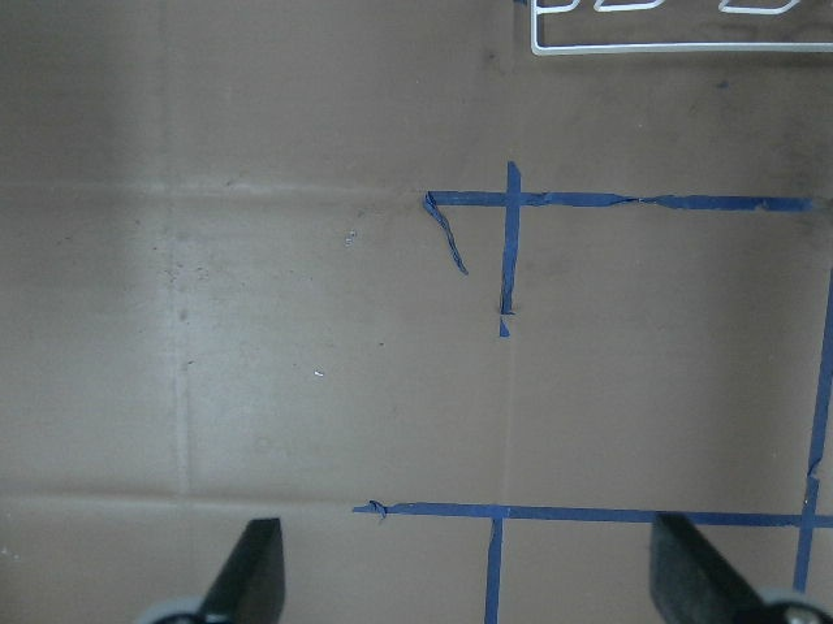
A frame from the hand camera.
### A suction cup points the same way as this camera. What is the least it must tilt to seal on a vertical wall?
81 deg

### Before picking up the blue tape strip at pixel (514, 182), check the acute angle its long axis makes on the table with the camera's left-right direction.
88 deg

